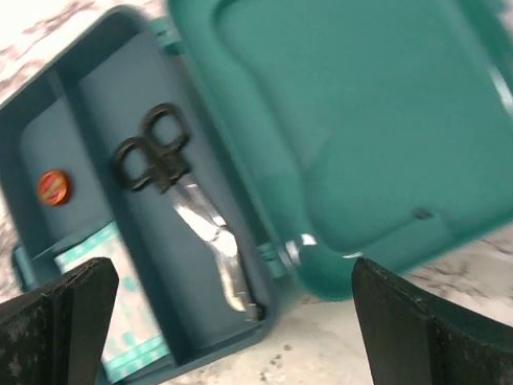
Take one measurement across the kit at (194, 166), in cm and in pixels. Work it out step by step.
True size ≈ 34.2 cm
Edges: (12, 253), (500, 22)
Size in the image = √((500 − 12)² + (253 − 22)²) = 540 px
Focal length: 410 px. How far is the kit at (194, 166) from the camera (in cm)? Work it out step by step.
Distance from the camera = focal length × true size / size in the image = 410 × 34.2 / 540 = 26.0 cm
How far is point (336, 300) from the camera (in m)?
0.216
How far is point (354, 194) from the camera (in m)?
0.233
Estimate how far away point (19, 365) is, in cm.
8.7
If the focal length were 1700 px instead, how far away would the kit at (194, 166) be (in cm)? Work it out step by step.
Distance from the camera = focal length × true size / size in the image = 1700 × 34.2 / 540 = 107.7 cm
